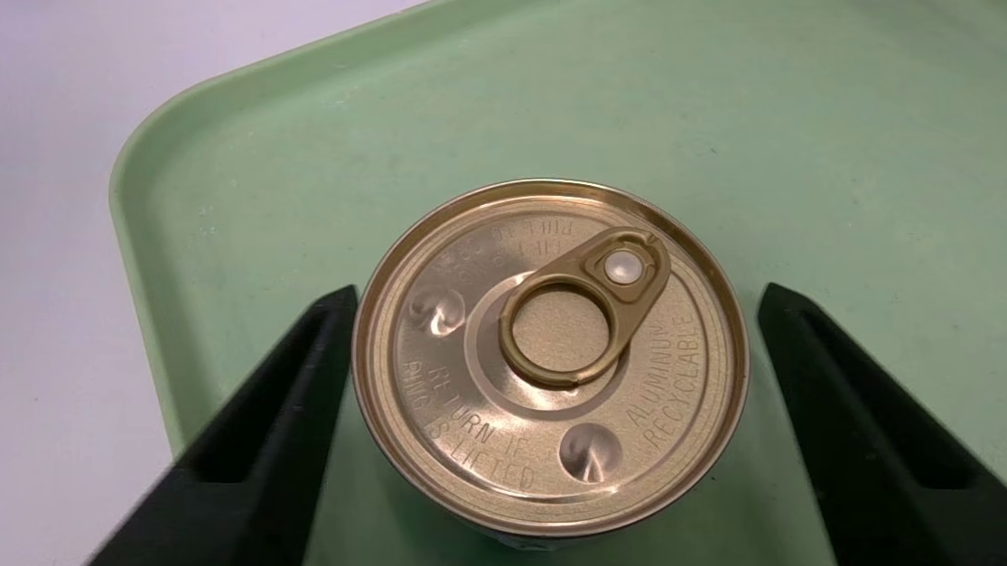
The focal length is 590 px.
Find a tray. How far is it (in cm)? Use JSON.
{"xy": [849, 132], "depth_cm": 16.4}
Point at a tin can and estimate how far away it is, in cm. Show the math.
Location: (552, 330)
Opposite edges: (416, 224), (685, 492)
Size in pixels = √((685 - 416)² + (492 - 224)²) = 380 px
Actual size ≈ 6.5 cm
Distance from the camera = focal length · actual size / size in pixels = 590 · 6.5 / 380 = 10.1 cm
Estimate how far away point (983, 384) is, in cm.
12.9
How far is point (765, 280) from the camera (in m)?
0.14
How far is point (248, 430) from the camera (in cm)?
8.3
